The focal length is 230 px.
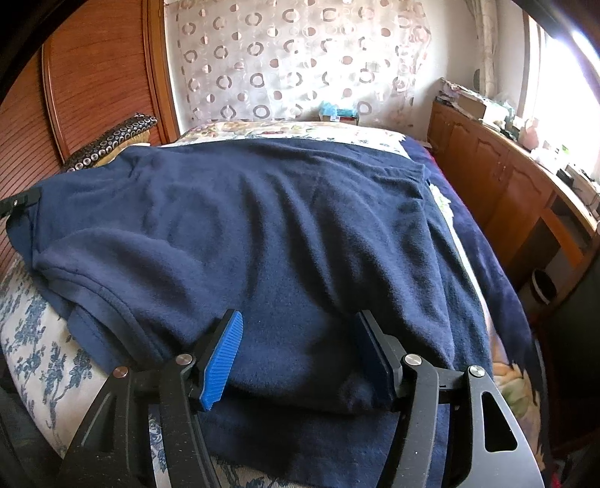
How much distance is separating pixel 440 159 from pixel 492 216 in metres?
0.763

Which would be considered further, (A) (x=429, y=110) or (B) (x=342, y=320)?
(A) (x=429, y=110)

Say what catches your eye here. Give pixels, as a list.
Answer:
- wooden cabinet (506,188)
- wooden wardrobe (94,75)

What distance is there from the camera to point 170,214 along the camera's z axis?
0.595 feet

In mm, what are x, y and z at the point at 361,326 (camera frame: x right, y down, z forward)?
(29, 32, 99)

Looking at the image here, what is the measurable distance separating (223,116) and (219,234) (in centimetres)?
215.1

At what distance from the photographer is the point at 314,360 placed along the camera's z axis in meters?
0.108

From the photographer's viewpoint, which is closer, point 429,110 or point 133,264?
point 133,264

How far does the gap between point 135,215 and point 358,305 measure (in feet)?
0.681

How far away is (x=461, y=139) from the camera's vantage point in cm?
118.7

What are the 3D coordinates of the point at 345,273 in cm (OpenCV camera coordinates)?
(2.9, 1.0, 13.4)

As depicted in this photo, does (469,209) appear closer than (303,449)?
No

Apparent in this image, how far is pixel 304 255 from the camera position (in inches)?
5.79

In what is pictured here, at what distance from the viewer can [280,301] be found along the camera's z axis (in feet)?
0.428

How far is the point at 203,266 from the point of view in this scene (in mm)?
143

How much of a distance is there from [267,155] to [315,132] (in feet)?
3.838

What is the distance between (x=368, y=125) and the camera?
68.51 inches

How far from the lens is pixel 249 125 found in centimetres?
133.2
